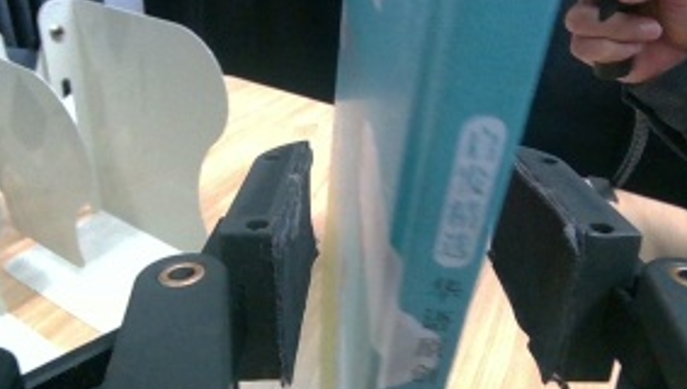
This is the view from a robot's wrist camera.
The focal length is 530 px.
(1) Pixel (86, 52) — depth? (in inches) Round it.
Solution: 14 inches, roughly.
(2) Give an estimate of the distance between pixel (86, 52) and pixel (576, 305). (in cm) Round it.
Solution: 37 centimeters or so.
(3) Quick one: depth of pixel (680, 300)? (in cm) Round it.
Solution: Roughly 6 centimeters.
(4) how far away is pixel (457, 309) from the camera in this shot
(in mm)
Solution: 61 millimeters from the camera.
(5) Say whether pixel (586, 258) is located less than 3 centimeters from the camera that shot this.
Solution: nope
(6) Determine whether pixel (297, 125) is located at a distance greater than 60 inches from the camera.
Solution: nope
